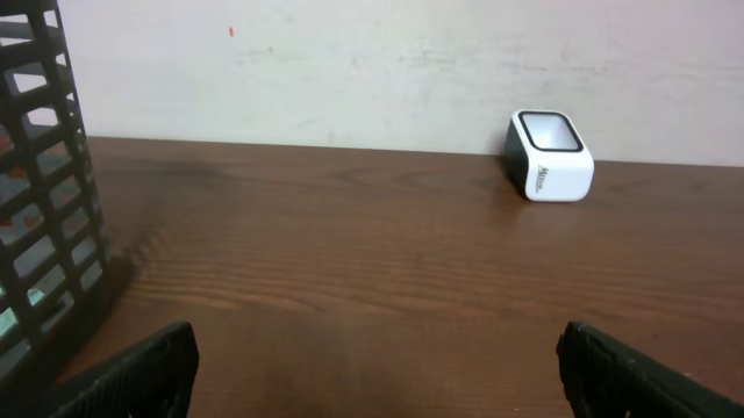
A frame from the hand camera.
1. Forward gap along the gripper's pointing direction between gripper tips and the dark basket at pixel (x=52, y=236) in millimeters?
124 millimetres
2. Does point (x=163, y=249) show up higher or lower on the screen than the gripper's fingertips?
Higher
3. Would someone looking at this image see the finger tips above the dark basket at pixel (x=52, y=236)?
No
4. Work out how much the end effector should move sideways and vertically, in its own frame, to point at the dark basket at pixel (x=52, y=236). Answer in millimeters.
Left 194 millimetres, down 42 millimetres
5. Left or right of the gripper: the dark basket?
Left
